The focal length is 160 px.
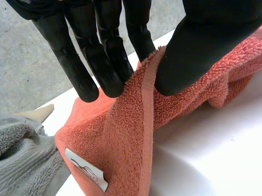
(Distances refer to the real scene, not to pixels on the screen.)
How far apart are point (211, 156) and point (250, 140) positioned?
1.54 inches

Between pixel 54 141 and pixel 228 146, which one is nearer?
pixel 228 146

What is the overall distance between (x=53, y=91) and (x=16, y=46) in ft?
0.627

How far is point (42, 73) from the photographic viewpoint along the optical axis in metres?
0.585

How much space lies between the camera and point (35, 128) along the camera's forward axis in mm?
296

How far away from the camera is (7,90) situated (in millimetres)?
540

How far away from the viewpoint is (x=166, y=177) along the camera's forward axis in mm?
150

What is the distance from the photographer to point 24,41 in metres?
0.540

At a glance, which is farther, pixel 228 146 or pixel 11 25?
pixel 11 25

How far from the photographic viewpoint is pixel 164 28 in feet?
2.788

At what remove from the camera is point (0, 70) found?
520mm

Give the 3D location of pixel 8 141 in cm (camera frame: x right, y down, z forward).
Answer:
(-14.7, 5.1, 19.0)

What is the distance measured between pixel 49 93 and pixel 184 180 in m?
0.598

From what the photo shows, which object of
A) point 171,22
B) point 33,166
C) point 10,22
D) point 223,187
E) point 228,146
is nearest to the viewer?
point 223,187

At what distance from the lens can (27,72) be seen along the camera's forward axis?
0.560 metres

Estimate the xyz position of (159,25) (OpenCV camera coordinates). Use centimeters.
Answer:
(14.3, -38.6, 82.8)

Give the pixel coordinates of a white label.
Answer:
(88, 173)

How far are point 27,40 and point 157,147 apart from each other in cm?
58.7
